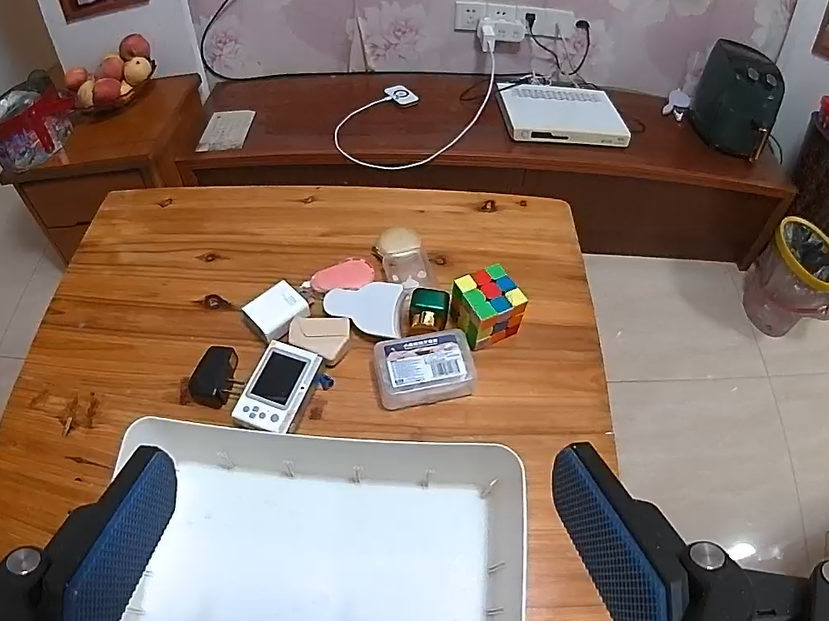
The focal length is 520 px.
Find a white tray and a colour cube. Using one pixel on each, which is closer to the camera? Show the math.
White tray: at (327, 605), depth: about 35.6 cm
Colour cube: at (489, 304), depth: about 46.2 cm
Compare the depths: 35.6 < 46.2
Closer: white tray
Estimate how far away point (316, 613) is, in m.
0.353
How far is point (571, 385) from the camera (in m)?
0.463
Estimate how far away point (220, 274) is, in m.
0.564
